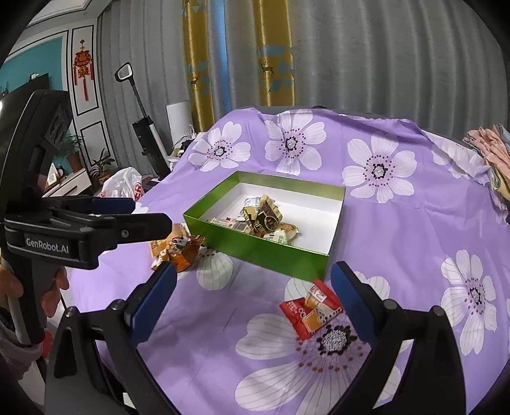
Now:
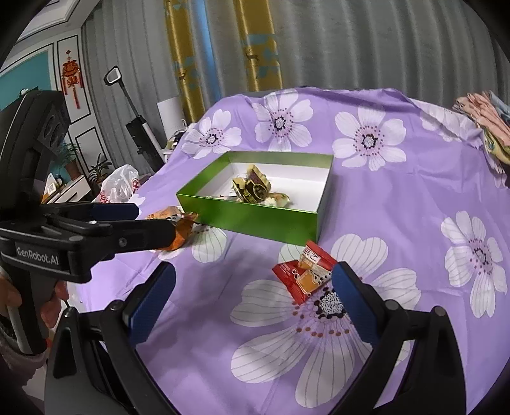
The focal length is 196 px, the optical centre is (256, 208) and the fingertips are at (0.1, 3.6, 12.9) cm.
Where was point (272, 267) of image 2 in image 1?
[279, 303]
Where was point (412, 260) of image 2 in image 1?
[412, 300]
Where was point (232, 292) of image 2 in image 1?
[238, 324]
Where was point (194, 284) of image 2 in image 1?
[198, 311]
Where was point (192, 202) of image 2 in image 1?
[199, 225]
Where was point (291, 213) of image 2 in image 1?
[301, 252]
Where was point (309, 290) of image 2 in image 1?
[313, 328]
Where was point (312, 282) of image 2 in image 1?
[317, 322]
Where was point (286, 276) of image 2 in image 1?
[293, 314]
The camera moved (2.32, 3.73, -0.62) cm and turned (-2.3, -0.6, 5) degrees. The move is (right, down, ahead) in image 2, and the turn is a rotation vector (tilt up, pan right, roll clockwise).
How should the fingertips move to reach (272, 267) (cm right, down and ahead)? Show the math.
Match in image 1: (279, 303)
Lens distortion: too large to triangulate
Depth ≈ 27.3 cm
Right of the camera ≈ 2.4 cm
Down from the camera ≈ 8.4 cm
From the fingertips = (right, down, depth) - fingertips = (2.4, 8.4, 27.3) - (0.1, 3.6, 12.9) = (2.3, 4.8, 14.4) cm
Between the fingers? no
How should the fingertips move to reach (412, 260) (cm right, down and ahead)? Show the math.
Match in image 1: (412, 300)
Lens distortion: too large to triangulate
Depth ≈ 21.8 cm
Right of the camera ≈ 23.8 cm
Down from the camera ≈ 7.8 cm
From the fingertips = (right, down, depth) - fingertips = (23.8, 7.8, 21.8) - (0.1, 3.6, 12.9) = (23.7, 4.2, 8.9) cm
Between the fingers? no
